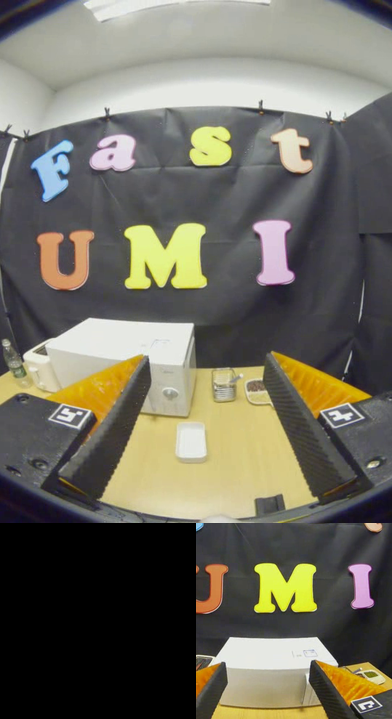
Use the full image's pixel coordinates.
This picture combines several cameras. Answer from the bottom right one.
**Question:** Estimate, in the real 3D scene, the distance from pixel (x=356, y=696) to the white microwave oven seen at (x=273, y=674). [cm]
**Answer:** 43.2 cm

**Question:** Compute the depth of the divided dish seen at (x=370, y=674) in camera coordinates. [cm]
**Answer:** 76.4 cm

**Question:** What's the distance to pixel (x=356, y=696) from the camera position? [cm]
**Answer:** 9.3 cm

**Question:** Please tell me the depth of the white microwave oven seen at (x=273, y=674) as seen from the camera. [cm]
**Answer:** 49.4 cm

